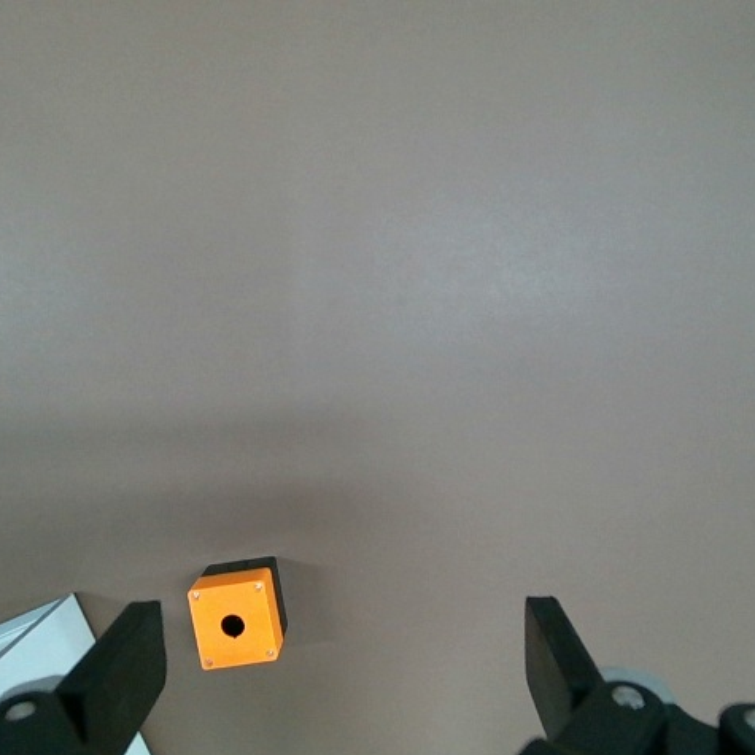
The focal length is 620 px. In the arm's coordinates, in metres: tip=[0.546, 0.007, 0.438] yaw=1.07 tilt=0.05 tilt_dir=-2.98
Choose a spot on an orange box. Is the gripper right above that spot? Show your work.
Orange box: at (239, 612)
Where the gripper would land: (384, 410)
Error right in the image ≈ -0.135 m
Error up in the image ≈ -0.180 m
Image right, in the arm's axes = (cos(yaw), sin(yaw)) = (cos(1.07), sin(1.07)) = (0.480, 0.877)
Image up, in the arm's axes = (-sin(yaw), cos(yaw)) = (-0.877, 0.480)
Move = error right × image right + error up × image up = -0.135 × (0.480, 0.877) + (-0.180) × (-0.877, 0.480) = (0.093, -0.205) m
Goal = tip + move = (0.546, 0.007) + (0.093, -0.205) = (0.639, -0.198) m
Length of the move = √(0.093² + (-0.205)²) = 0.225 m
Lined up (within 0.02 m)? 0.225 ≥ 0.02, so no
